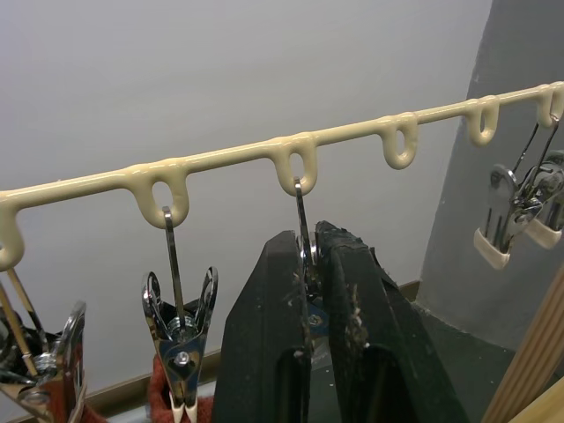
pixel <158, 17> distance from lens (centimetres) = 58
depth at pixel <347, 318> (centimetres) = 7
more remote of pixel <287, 169> and pixel <555, 330> = pixel <555, 330>
closer to camera (pixel <147, 187> vs pixel <330, 305>) = pixel <330, 305>
pixel <291, 256> depth (centimetres) = 8
